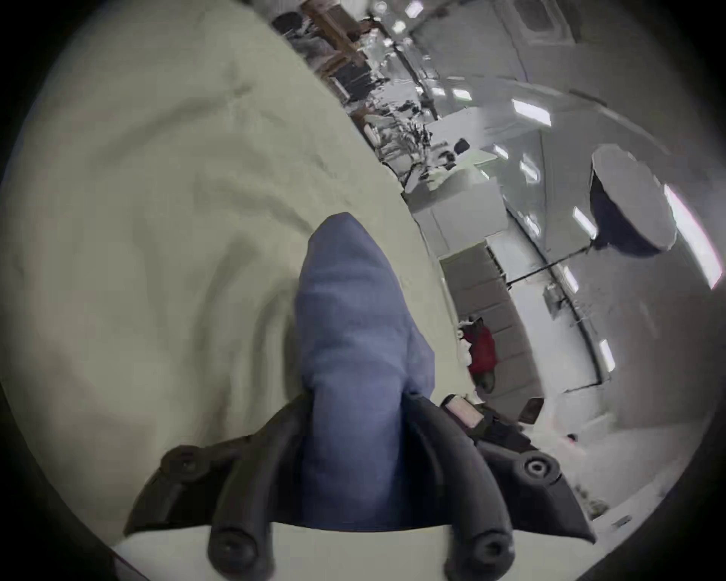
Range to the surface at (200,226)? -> 0.099m, roughly.
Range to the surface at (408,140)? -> 3.057m, roughly.
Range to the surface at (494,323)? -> 1.020m, roughly.
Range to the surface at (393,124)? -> 2.850m, roughly.
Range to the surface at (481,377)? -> 0.891m, roughly.
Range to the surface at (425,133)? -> 2.201m, roughly.
